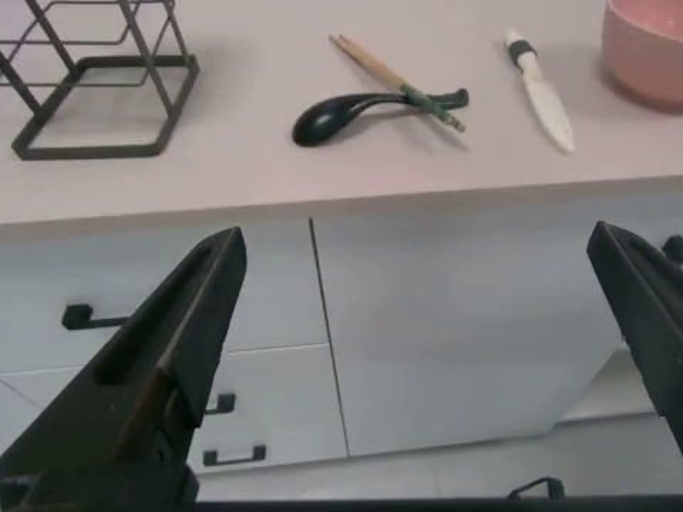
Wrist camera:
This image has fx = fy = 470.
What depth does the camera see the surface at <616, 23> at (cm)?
It's roughly 37.9 centimetres from the lens.

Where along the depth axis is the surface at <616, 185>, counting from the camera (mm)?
I'd say 342 millimetres.

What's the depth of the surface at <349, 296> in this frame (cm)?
I'd say 45.5 centimetres.

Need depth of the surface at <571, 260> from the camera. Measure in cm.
It's roughly 44.2 centimetres from the lens.

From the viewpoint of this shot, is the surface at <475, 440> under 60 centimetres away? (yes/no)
No

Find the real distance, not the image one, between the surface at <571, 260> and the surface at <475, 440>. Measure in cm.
It's about 55.7 centimetres.

